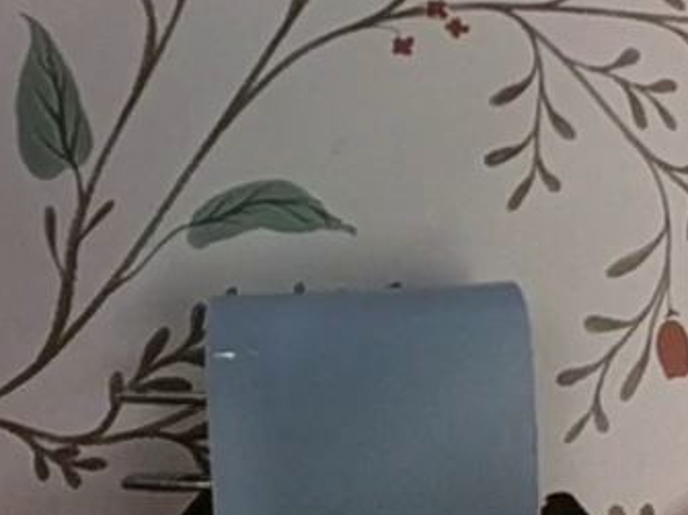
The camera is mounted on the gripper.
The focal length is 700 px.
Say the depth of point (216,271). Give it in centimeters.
11.4 cm
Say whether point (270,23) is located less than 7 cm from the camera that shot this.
no
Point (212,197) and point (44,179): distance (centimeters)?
3.1 cm
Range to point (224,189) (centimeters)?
11.6 cm
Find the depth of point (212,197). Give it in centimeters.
11.5 cm
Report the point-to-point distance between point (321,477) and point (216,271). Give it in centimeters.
4.2 cm
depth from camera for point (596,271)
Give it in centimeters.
11.6 cm
